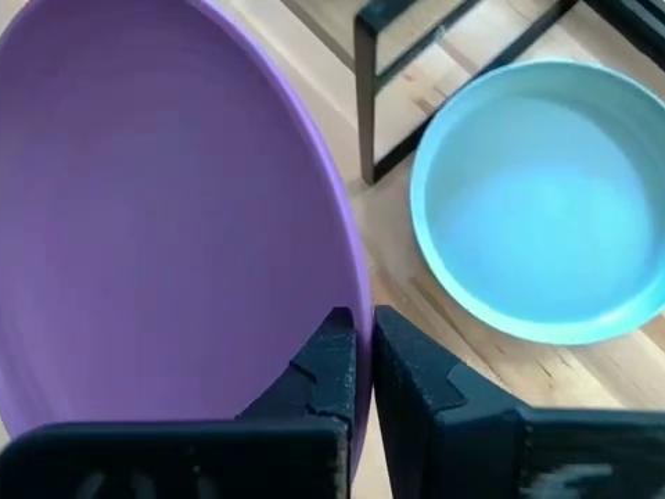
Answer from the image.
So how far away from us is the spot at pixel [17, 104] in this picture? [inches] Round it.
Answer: 6 inches
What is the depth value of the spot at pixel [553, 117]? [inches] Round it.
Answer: 12 inches
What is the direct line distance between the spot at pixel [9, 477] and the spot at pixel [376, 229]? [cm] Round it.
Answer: 29 centimetres
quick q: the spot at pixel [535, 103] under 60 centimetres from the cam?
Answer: Yes
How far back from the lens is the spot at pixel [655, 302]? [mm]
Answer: 284 millimetres
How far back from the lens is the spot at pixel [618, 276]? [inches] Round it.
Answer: 12 inches
